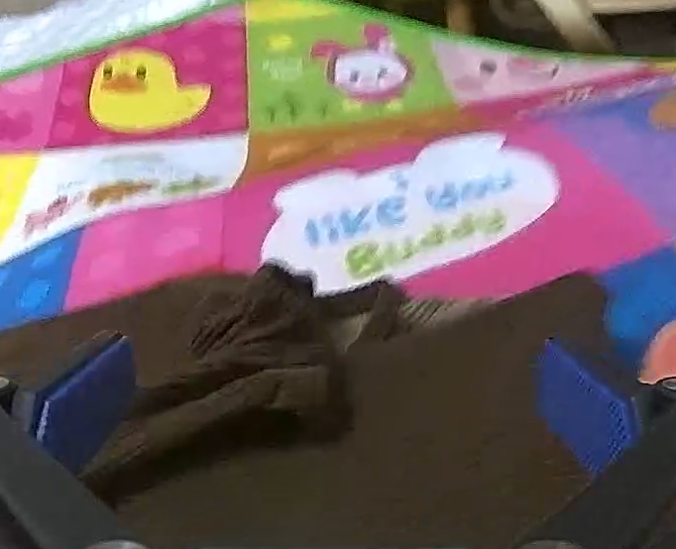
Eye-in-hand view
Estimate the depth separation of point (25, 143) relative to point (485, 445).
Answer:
41.1 cm behind.
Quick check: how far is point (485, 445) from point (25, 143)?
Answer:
approx 55.3 cm
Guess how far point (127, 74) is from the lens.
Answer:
Close to 69.2 cm.
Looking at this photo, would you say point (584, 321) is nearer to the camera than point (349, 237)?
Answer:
Yes.
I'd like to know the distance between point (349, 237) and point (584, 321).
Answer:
About 13.5 cm.
